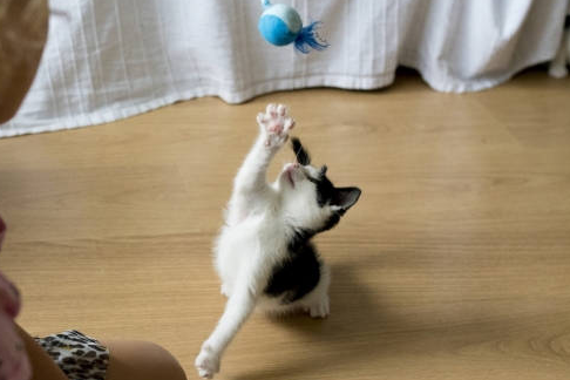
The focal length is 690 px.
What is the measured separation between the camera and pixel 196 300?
3.26 feet

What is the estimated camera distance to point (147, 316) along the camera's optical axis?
0.95 meters

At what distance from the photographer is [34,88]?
1.34 meters

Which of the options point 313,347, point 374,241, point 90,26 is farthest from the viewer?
point 90,26

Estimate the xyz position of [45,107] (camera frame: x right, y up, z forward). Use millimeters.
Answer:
(-479, 166, 1364)

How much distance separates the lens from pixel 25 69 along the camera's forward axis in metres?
0.45

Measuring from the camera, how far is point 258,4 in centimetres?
141

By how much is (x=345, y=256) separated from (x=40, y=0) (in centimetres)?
77

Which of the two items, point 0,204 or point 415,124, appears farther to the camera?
point 415,124

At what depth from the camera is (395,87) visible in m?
1.59

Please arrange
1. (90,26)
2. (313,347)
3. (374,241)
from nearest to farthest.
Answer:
(313,347) < (374,241) < (90,26)

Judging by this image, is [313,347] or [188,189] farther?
[188,189]

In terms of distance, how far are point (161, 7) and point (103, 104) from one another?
0.76ft

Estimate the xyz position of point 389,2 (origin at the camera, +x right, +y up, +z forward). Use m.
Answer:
(0.22, 0.39, 1.46)

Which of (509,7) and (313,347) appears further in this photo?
(509,7)

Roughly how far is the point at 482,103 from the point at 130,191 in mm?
798

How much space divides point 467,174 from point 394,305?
0.39 meters

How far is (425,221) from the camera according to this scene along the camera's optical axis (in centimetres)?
117

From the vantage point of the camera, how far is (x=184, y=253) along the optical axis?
1072 millimetres

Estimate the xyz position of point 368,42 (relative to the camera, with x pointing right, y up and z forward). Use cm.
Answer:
(18, 31, 149)

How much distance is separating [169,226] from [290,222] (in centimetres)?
30

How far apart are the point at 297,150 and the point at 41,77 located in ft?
2.10

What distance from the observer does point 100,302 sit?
3.18ft
